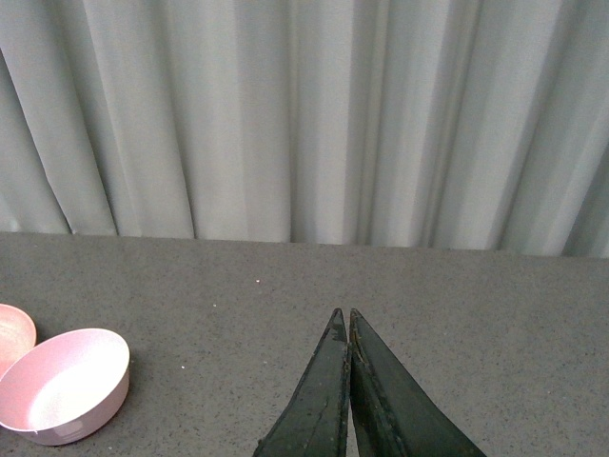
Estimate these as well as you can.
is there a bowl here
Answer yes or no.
yes
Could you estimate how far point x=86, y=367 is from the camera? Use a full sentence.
The estimated depth of point x=86, y=367 from the camera is 421 mm.
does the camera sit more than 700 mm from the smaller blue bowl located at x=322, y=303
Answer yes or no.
I can't answer that: there isn't a smaller blue bowl in the photo.
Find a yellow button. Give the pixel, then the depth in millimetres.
I can't answer that: there isn't a yellow button in the photo.
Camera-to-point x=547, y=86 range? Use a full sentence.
Looking through the camera, point x=547, y=86 is about 548 mm away.
